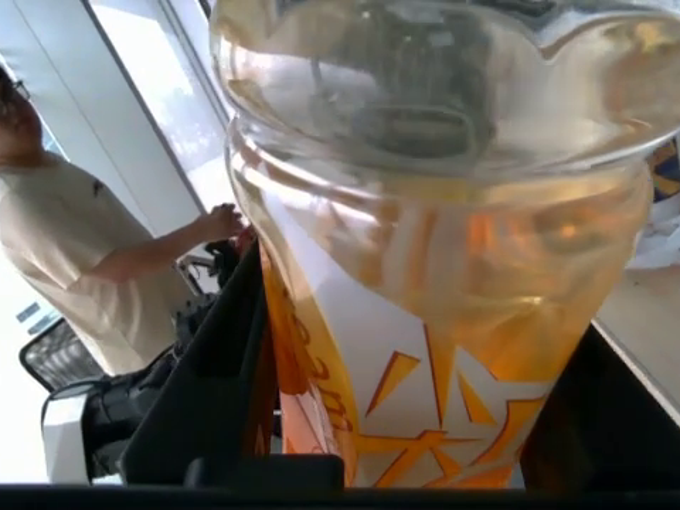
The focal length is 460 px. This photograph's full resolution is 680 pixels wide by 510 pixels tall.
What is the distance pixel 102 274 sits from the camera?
3.901 feet

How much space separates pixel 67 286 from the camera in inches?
45.52

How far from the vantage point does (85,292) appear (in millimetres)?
1192

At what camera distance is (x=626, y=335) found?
41.3cm

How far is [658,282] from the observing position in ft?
1.477

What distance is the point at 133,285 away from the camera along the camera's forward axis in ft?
4.090

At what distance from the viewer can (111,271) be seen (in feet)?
3.940
